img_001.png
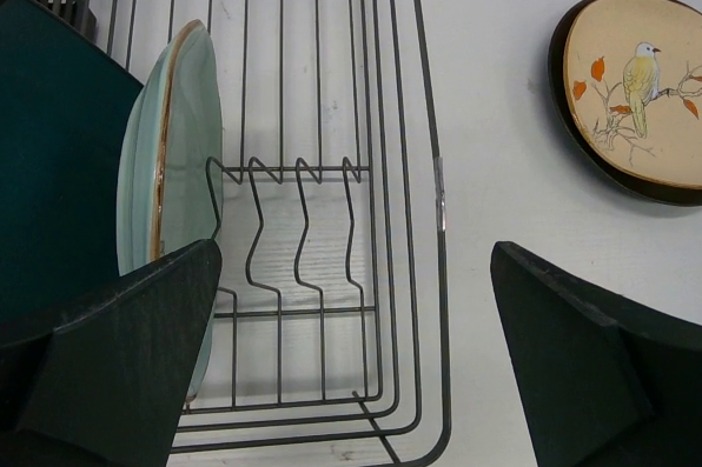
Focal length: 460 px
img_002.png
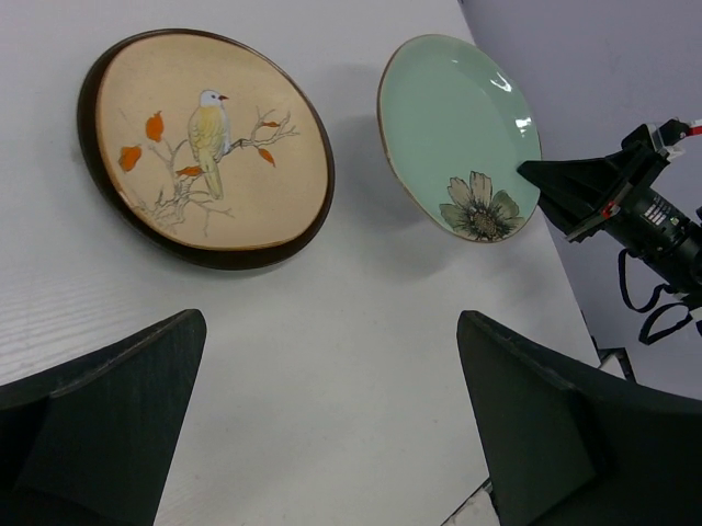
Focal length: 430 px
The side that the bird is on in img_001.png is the right.
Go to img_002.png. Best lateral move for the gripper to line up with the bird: left.
